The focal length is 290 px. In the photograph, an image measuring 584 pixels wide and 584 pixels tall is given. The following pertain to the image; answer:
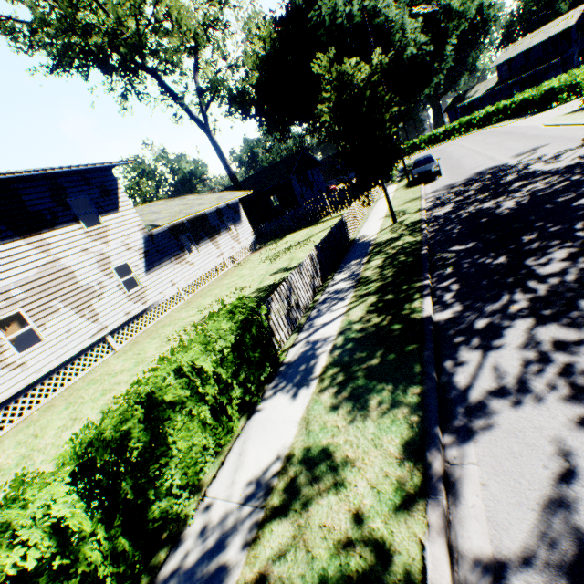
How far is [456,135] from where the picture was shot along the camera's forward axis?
4894 centimetres

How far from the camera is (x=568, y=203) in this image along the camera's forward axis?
8492 millimetres

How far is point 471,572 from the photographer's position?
258cm

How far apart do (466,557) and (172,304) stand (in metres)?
16.9

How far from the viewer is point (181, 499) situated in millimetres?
4074

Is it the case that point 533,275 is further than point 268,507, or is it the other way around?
point 533,275

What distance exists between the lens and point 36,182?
1248 cm

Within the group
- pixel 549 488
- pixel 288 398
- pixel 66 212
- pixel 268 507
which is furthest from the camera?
pixel 66 212

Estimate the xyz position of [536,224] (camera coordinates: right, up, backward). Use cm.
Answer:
(675, 186, -808)

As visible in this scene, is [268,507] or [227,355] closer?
[268,507]

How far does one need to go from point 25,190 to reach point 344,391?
15072 mm

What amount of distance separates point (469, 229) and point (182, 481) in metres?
10.5

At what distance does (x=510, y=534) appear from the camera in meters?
2.70

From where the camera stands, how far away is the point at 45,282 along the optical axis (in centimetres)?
1201

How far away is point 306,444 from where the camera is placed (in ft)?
14.4

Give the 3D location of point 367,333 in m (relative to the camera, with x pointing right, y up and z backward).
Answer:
(1.66, -0.92, -6.45)

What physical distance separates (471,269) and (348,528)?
652 centimetres

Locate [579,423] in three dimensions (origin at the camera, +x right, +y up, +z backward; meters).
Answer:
(3.23, -1.48, -3.27)

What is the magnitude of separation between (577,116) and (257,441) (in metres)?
29.0

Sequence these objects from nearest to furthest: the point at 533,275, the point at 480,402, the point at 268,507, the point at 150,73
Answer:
the point at 268,507
the point at 480,402
the point at 533,275
the point at 150,73

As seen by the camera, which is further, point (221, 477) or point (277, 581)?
point (221, 477)

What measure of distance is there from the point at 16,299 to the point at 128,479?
457 inches

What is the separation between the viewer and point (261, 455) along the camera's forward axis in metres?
4.57
